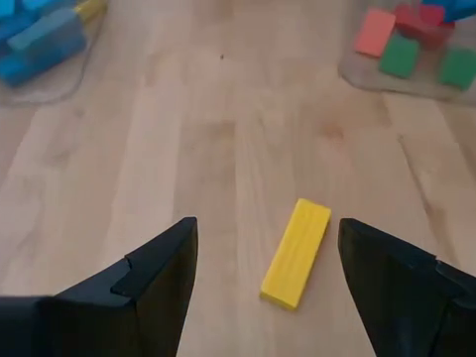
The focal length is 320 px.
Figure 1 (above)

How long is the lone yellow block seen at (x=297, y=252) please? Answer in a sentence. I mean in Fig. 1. A ruler laid along the lone yellow block seen at (x=297, y=252) would read about 7.4 cm.
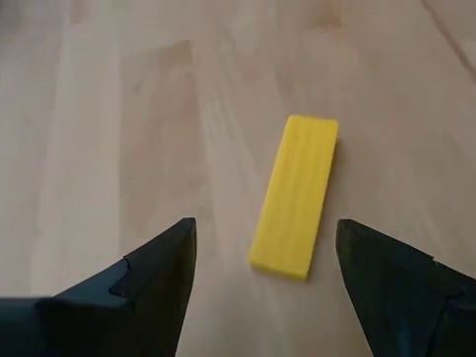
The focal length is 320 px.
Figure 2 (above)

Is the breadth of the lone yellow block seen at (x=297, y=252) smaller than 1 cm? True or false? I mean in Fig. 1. false
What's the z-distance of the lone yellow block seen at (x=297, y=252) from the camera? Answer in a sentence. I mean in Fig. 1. The depth of the lone yellow block seen at (x=297, y=252) is 20.8 cm.
